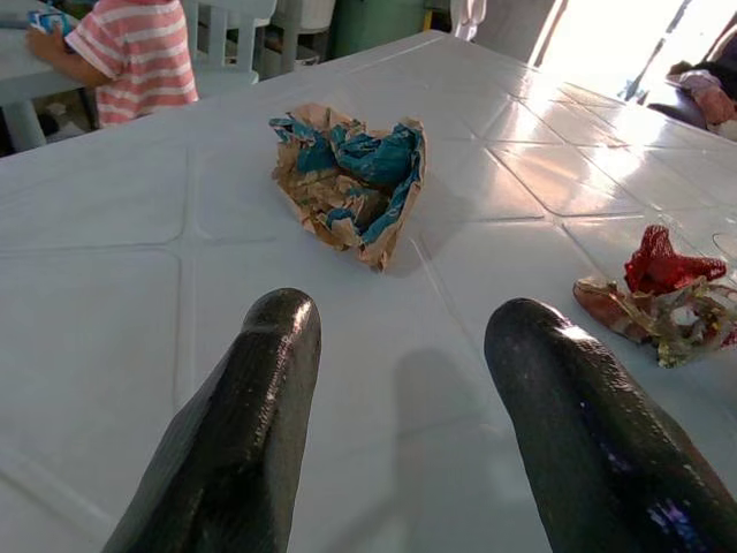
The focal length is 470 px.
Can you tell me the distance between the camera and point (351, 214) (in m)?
0.195

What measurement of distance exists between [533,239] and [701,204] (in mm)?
216

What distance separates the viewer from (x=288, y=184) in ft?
0.692

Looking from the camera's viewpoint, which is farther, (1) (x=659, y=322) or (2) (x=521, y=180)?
(2) (x=521, y=180)

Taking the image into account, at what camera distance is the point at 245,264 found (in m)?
0.191

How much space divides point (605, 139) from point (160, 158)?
413 millimetres

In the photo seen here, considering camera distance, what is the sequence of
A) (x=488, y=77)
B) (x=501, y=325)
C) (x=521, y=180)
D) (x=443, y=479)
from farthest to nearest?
(x=488, y=77), (x=521, y=180), (x=443, y=479), (x=501, y=325)

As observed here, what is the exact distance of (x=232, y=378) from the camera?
6.9 cm

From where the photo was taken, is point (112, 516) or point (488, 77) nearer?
point (112, 516)

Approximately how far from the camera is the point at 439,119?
14.97 inches

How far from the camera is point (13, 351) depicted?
13.8cm

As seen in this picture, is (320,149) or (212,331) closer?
(212,331)

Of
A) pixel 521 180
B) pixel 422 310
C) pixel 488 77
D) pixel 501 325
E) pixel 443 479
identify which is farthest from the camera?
pixel 488 77

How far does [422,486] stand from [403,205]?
0.110 metres

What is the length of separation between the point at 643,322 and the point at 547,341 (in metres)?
0.154

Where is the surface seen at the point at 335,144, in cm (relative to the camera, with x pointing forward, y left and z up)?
(21.6, 1.7, 6.2)

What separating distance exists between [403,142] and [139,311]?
126 millimetres

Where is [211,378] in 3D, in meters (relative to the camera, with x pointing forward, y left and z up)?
(0.070, 0.024, -0.015)

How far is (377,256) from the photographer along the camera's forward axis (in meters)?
0.198

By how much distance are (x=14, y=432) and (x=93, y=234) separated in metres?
0.085

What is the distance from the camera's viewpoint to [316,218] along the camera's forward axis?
202 mm

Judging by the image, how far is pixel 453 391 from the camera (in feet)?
0.539

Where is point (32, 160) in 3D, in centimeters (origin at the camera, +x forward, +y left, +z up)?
(20.8, 15.2, 5.3)
